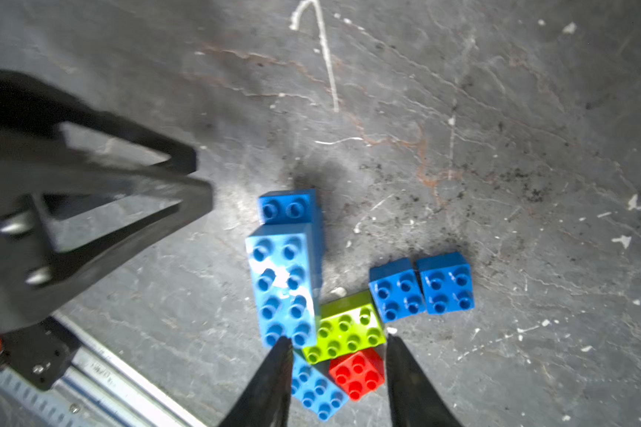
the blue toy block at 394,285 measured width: 3 centimetres.
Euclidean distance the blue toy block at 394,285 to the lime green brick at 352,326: 4 centimetres.
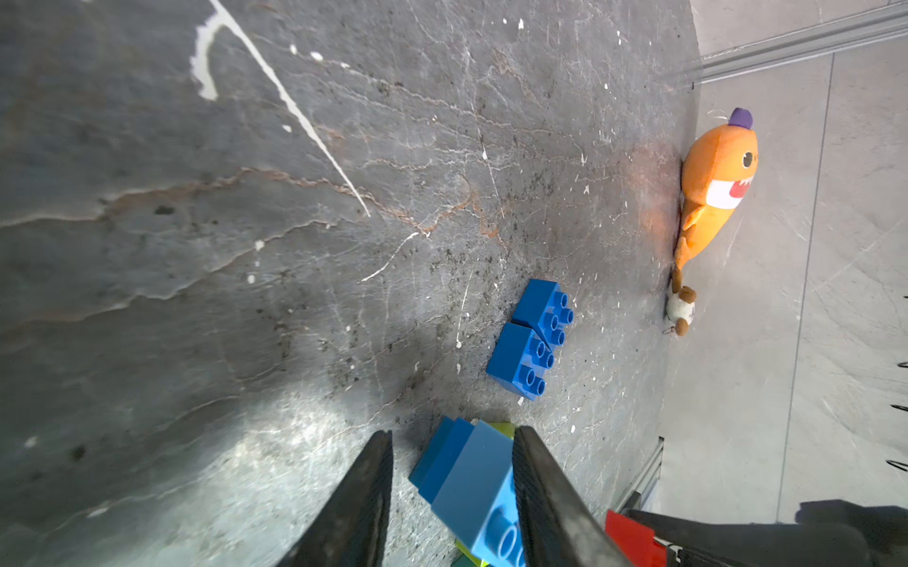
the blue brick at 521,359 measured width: 3 centimetres.
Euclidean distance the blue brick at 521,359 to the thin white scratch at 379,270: 9 centimetres.
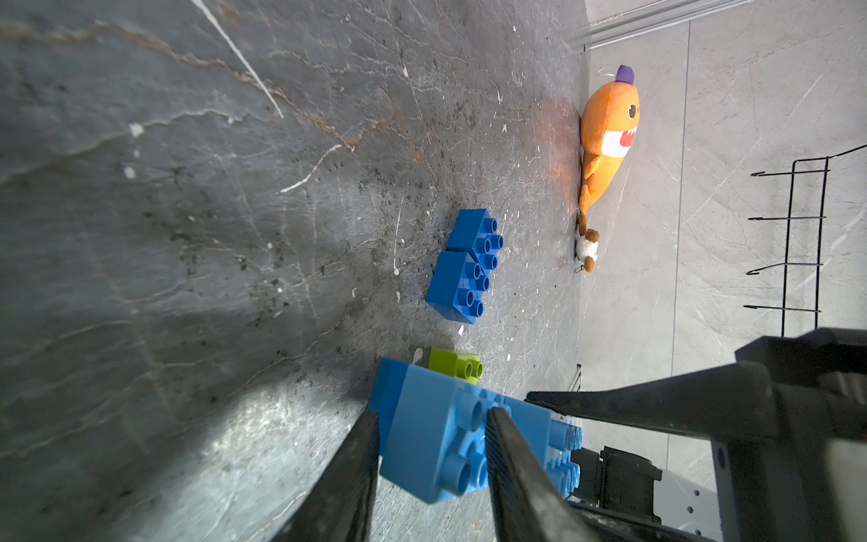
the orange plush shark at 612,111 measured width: 8 centimetres.
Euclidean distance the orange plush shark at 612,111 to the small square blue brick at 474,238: 49 centimetres.
